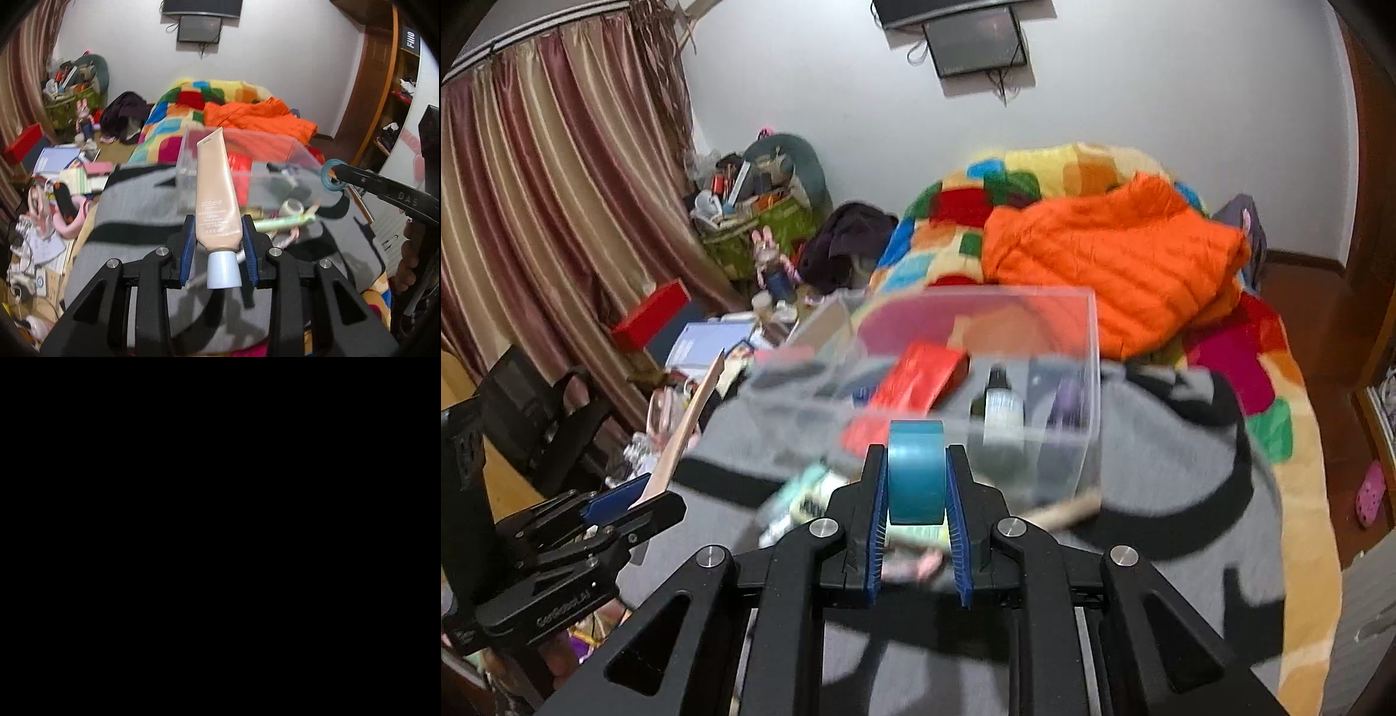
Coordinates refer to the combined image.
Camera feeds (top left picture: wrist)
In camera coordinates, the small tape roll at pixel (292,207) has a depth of 10.1 inches.
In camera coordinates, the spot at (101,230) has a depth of 7.5 inches.
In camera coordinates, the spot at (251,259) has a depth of 3.1 inches.
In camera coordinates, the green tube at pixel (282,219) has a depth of 9.2 inches.
